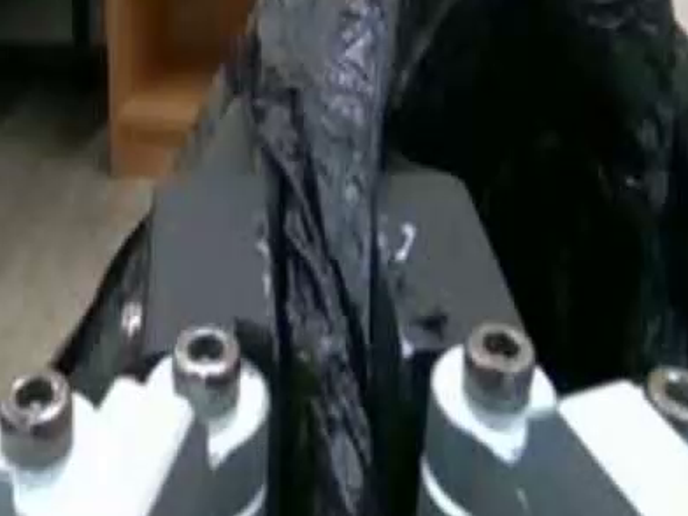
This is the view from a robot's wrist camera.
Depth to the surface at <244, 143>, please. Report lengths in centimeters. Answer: Roughly 12.7 cm.
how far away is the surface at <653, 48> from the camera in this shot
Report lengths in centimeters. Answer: The surface at <653, 48> sits about 17.6 cm away.
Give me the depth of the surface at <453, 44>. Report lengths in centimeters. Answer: It's 15.7 cm away.
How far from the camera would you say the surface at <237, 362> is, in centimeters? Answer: 9.7 cm.
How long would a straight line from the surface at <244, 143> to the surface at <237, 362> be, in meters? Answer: roughly 0.037 m
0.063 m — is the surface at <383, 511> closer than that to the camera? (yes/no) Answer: no
